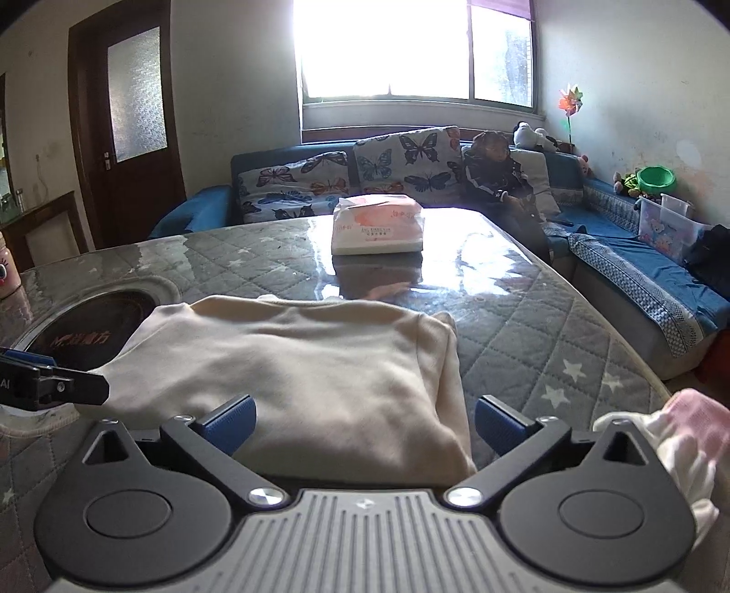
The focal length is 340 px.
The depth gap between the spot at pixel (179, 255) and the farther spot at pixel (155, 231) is 0.67 meters.
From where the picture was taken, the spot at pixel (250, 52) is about 1.45 meters away.
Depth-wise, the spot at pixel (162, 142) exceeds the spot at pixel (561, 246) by 0.45 meters.
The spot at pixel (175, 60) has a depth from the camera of 1.35 meters.
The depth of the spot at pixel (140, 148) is 1.83 meters.
